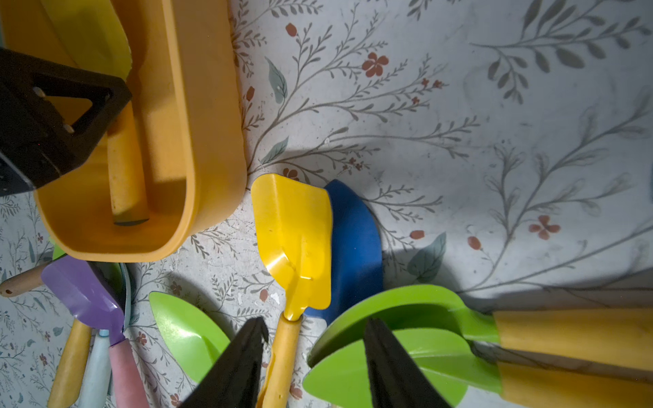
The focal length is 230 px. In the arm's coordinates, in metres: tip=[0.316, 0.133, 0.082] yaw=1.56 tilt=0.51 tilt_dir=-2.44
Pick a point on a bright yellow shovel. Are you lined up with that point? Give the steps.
Bright yellow shovel: at (293, 240)
Where the gripper would land: (352, 268)
Gap right in the image ~ -0.044 m
Gap up in the image ~ 0.016 m
Image right, in the arm's axes = (cos(yaw), sin(yaw)) = (cos(1.56), sin(1.56)) = (0.011, 1.000)
Image up, in the arm's axes = (-sin(yaw), cos(yaw)) = (-1.000, 0.011)
Move = gap right * image right + gap up * image up = -0.044 * (0.011, 1.000) + 0.016 * (-1.000, 0.011) = (-0.016, -0.044) m
New position = tip + move = (0.316, 0.133) + (-0.016, -0.044) = (0.300, 0.089) m
Distance to move = sqrt((-0.016)**2 + (-0.044)**2) = 0.047 m
Lined up (within 0.02 m)? 0.047 >= 0.02, so no
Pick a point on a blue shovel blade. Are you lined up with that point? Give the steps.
Blue shovel blade: at (356, 240)
Where the gripper would land: (352, 268)
Gap right in the image ~ 0.003 m
Gap up in the image ~ 0.018 m
Image right, in the arm's axes = (cos(yaw), sin(yaw)) = (cos(1.56), sin(1.56)) = (0.011, 1.000)
Image up, in the arm's axes = (-sin(yaw), cos(yaw)) = (-1.000, 0.011)
Move = gap right * image right + gap up * image up = 0.003 * (0.011, 1.000) + 0.018 * (-1.000, 0.011) = (-0.018, 0.003) m
New position = tip + move = (0.316, 0.133) + (-0.018, 0.003) = (0.298, 0.136) m
Distance to move = sqrt((-0.018)**2 + 0.003**2) = 0.018 m
Lined up (within 0.02 m)? 0.018 < 0.02, so yes
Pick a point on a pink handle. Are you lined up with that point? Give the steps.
Pink handle: at (128, 374)
Where the gripper would land: (352, 268)
Gap right in the image ~ -0.239 m
Gap up in the image ~ -0.138 m
Image right, in the arm's axes = (cos(yaw), sin(yaw)) = (cos(1.56), sin(1.56)) = (0.011, 1.000)
Image up, in the arm's axes = (-sin(yaw), cos(yaw)) = (-1.000, 0.011)
Move = gap right * image right + gap up * image up = -0.239 * (0.011, 1.000) + (-0.138) * (-1.000, 0.011) = (0.135, -0.241) m
New position = tip + move = (0.316, 0.133) + (0.135, -0.241) = (0.451, -0.108) m
Distance to move = sqrt(0.135**2 + (-0.241)**2) = 0.276 m
Lined up (within 0.02 m)? 0.276 >= 0.02, so no
